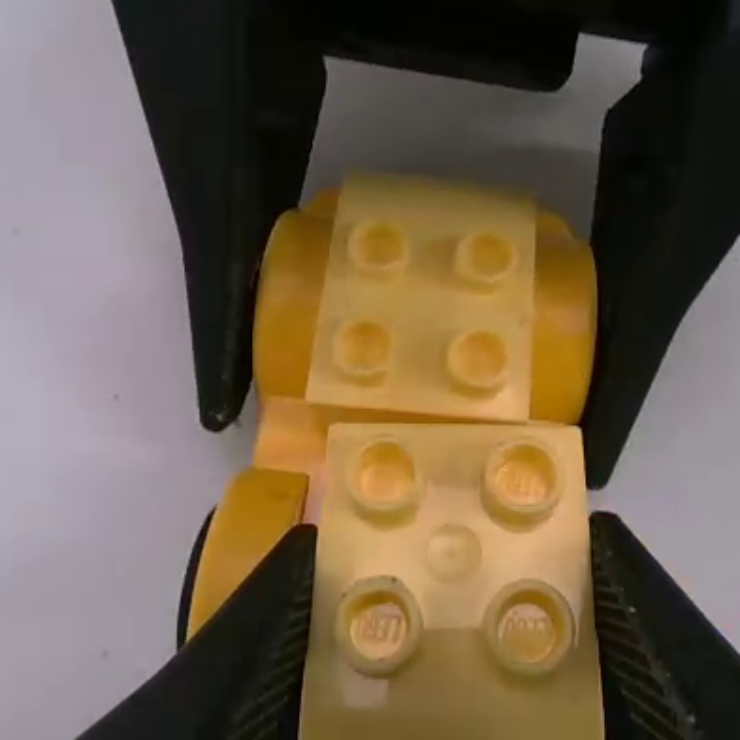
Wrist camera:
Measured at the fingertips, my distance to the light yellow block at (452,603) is 0.6 in.
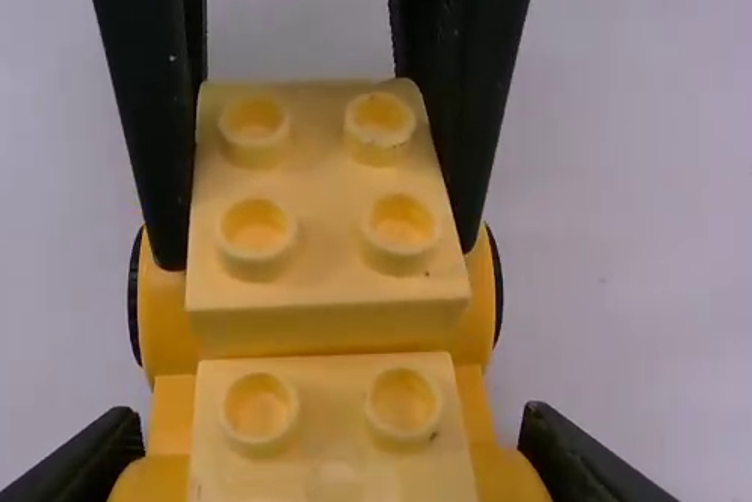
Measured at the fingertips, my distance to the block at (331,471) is 1.2 in.
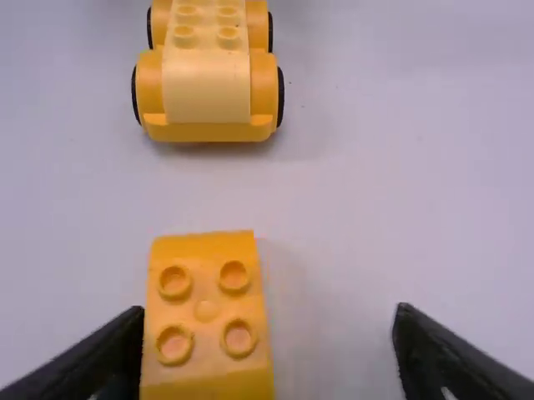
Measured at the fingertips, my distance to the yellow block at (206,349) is 0.9 in.
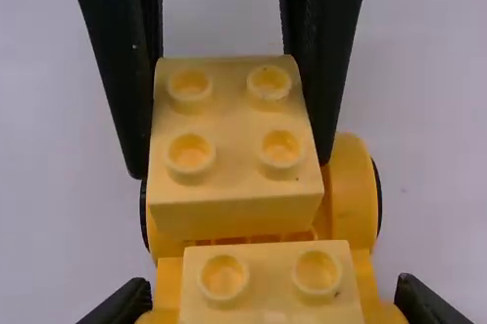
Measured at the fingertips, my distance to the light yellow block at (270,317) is 1.2 in.
